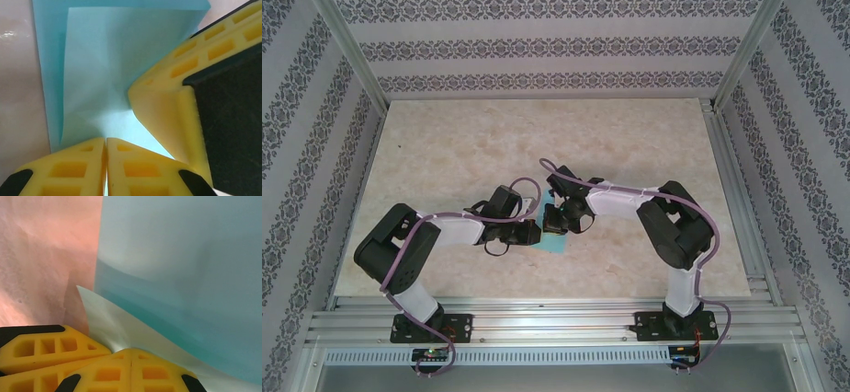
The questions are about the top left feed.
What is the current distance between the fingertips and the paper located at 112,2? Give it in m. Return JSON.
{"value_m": 0.063}
